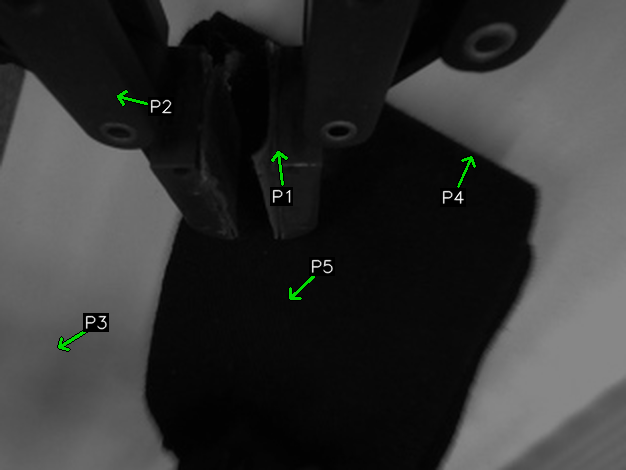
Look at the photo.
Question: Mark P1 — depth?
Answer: 7.5 centimeters

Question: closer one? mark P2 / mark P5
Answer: mark P2

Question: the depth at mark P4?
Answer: 10.0 centimeters

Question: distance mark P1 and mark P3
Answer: 13.4 centimeters

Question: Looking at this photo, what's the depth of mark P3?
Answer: 15.8 centimeters

